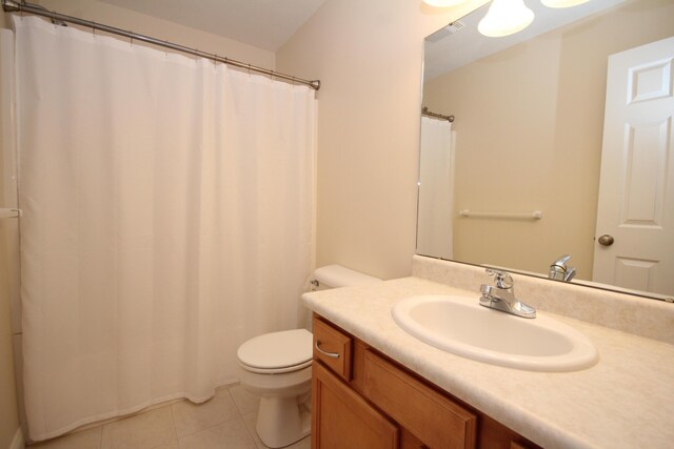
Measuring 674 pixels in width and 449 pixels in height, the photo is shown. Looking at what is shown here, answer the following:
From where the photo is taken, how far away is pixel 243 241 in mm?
1788

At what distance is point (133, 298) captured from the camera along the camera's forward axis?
1.51m

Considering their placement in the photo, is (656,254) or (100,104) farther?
(100,104)

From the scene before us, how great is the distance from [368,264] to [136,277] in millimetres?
1220

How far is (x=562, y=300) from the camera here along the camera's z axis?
33.4 inches

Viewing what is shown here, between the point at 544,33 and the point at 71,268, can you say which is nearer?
the point at 544,33

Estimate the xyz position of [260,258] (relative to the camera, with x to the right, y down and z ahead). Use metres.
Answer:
(-0.48, 0.21, 1.83)

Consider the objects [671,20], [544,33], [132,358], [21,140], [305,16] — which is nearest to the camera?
[671,20]

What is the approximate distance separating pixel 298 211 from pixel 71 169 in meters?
1.16

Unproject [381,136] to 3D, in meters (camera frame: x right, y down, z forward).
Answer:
(0.23, -0.45, 1.47)

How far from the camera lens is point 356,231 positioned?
1.66m

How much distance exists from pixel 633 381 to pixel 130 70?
6.94 feet

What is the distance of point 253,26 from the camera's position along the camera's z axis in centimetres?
210

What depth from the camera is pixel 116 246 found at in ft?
4.81

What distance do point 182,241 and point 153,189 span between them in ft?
1.02

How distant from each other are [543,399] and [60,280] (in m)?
1.86

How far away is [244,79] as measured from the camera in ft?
5.64

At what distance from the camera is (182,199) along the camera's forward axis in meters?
1.60

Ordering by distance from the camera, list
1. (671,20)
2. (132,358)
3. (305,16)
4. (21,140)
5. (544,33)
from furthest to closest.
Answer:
1. (305,16)
2. (132,358)
3. (21,140)
4. (544,33)
5. (671,20)

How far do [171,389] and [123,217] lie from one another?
39.4 inches

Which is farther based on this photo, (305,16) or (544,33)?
(305,16)

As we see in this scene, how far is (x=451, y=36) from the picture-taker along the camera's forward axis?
1168 mm

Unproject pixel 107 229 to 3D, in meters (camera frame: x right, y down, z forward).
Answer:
(-1.15, 0.03, 1.45)
